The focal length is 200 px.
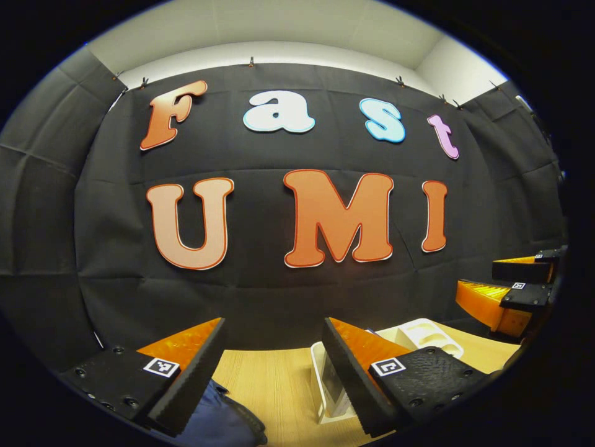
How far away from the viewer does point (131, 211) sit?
0.484 metres

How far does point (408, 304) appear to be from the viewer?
2.050 ft

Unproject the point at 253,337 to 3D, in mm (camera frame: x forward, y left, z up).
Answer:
(588, 144, -461)

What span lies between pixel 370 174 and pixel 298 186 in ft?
0.820

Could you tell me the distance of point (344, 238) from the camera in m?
0.587

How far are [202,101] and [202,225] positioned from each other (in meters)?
0.494

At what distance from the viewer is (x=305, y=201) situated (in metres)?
0.562

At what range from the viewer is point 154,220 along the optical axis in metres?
0.502

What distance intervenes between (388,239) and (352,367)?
616 mm

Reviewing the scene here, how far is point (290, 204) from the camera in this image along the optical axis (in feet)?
1.856

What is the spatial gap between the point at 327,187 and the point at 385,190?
0.693 ft

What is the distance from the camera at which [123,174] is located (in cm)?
46.5

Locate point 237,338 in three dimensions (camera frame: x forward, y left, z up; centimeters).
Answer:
(57.9, 20.5, -46.8)

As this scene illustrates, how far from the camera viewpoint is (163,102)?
476 mm

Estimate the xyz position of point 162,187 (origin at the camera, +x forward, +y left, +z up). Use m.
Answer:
(0.501, 0.411, 0.133)

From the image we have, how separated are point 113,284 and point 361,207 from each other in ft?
2.964

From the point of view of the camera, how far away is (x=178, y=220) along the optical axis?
1.698 ft

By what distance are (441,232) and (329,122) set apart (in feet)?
2.009
